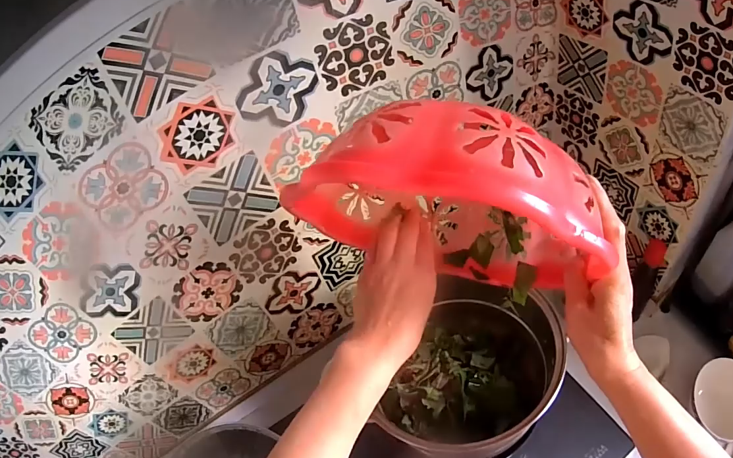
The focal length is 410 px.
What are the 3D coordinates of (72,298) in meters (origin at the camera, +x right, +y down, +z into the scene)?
(-0.381, 0.066, 0.415)

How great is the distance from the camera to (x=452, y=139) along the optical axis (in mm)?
217

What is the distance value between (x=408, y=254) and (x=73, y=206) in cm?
37.6

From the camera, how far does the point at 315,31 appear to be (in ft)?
1.38

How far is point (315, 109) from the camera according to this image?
479 millimetres

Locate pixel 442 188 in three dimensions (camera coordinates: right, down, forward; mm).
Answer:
(37, -21, 200)

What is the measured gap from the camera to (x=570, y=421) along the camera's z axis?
20.43 inches

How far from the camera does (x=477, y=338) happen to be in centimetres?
53.5

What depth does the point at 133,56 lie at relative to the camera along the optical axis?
0.33m

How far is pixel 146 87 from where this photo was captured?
359 mm

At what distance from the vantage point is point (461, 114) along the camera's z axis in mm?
229

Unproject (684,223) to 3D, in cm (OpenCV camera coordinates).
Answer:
(48.2, -3.3, 48.5)

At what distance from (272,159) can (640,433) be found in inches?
18.80

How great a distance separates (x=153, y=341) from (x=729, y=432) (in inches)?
35.91

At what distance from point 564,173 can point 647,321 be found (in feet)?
1.92

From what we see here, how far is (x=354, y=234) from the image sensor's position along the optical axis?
0.38 m
